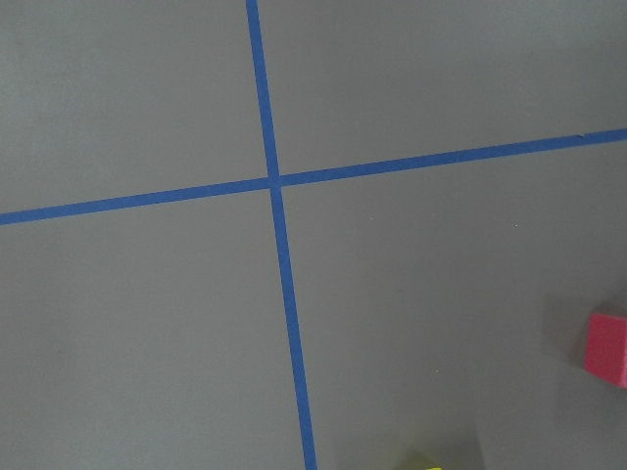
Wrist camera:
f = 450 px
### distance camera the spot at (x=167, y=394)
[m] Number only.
0.398

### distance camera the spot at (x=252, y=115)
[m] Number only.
0.398

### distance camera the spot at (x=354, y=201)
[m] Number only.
0.394

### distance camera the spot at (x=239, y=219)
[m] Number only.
0.397

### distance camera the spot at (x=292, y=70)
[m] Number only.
0.397

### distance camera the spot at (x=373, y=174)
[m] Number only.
0.394

